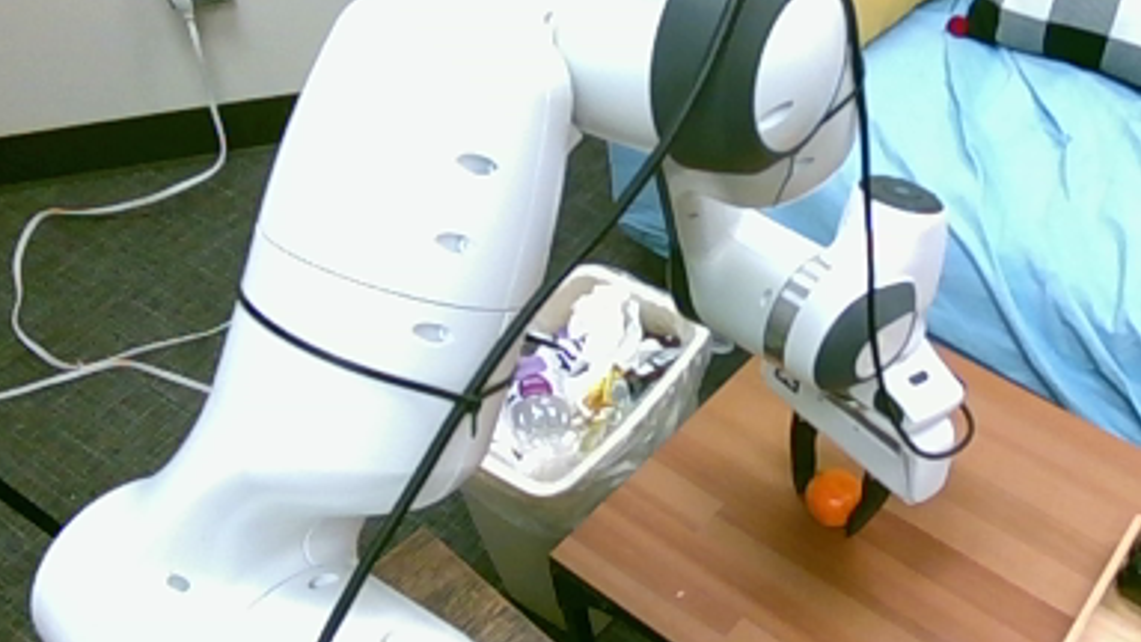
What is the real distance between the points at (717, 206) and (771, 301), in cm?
8.6
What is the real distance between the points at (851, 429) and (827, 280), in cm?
20.9
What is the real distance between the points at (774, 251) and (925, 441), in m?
0.210
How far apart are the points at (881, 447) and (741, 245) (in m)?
0.232
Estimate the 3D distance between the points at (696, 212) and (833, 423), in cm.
29.9
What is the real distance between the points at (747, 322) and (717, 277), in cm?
4.0
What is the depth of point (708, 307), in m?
0.890
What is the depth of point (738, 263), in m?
0.873
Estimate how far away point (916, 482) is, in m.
0.970
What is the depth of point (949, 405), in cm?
95.6
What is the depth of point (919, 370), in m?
0.964
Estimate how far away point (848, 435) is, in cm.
102.4
